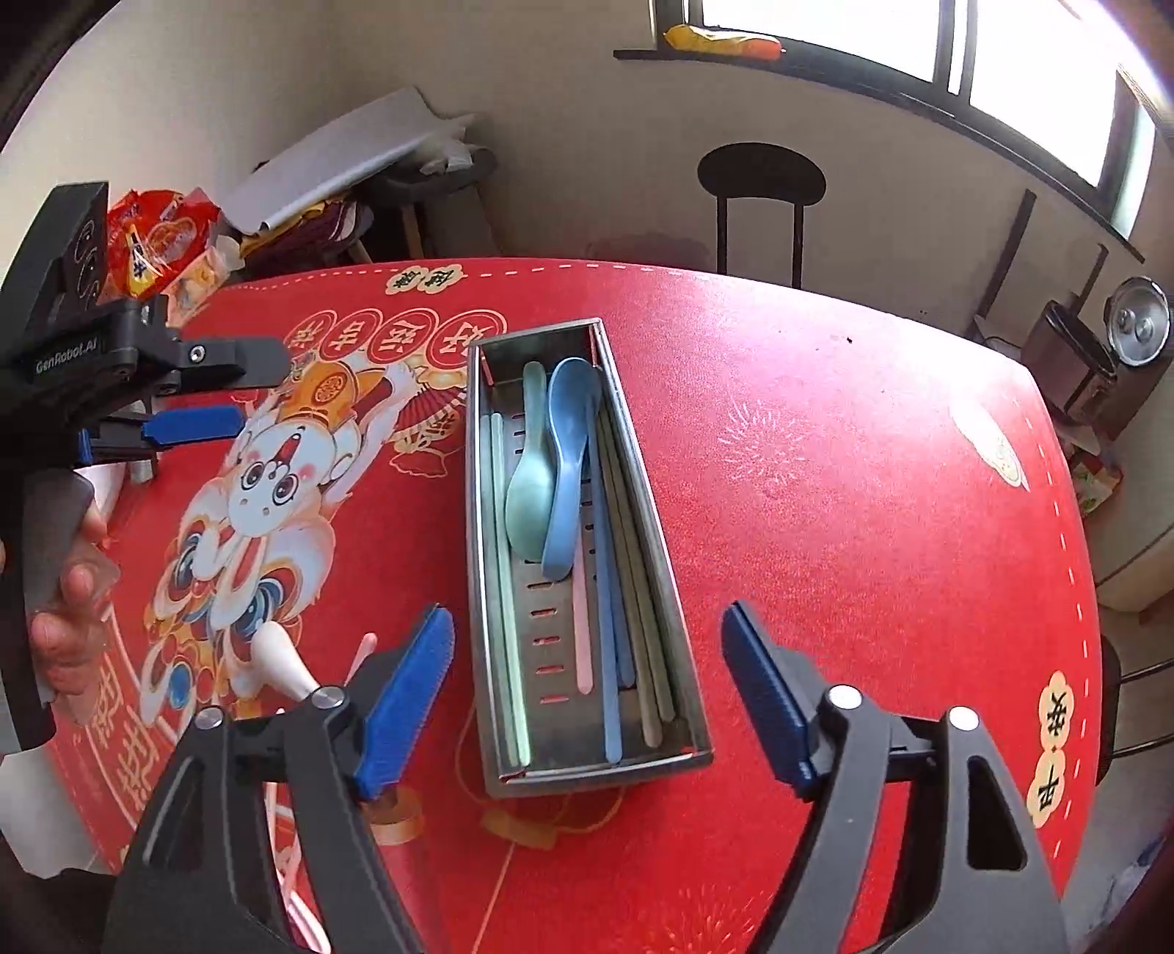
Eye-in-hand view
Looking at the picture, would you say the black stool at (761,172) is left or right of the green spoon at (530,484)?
Right.
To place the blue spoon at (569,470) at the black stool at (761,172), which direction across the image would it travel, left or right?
Right.
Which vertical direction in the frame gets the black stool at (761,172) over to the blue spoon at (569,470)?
Down.
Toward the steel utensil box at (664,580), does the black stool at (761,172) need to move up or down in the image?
Down.
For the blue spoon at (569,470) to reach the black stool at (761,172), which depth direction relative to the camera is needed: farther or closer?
Farther.
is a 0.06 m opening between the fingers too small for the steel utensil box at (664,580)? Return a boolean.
True
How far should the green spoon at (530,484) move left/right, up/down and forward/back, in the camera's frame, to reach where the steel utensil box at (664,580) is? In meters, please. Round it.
Right 0.07 m, then down 0.04 m, then back 0.06 m.
